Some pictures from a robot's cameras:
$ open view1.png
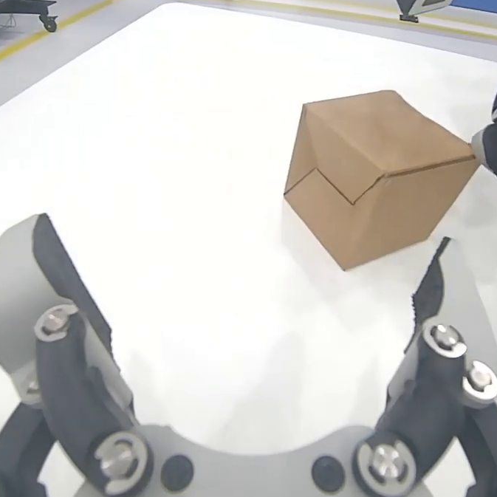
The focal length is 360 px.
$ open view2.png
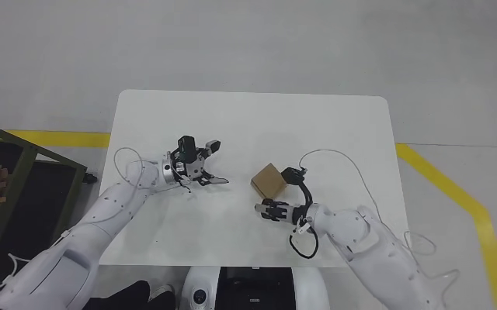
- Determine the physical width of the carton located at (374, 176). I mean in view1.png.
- 119 millimeters
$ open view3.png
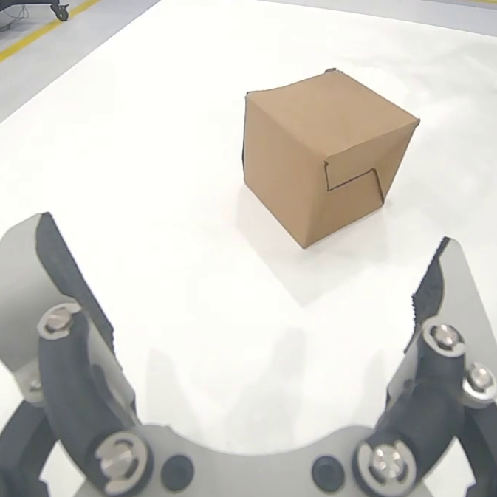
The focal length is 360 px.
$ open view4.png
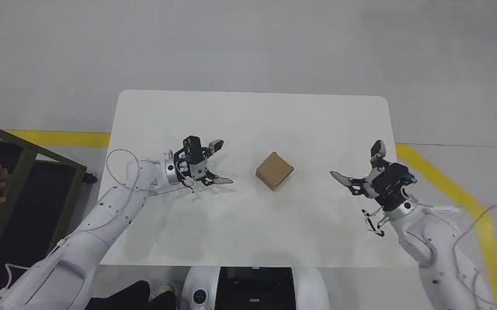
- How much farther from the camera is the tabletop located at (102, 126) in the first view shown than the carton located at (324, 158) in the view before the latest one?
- 133 millimeters
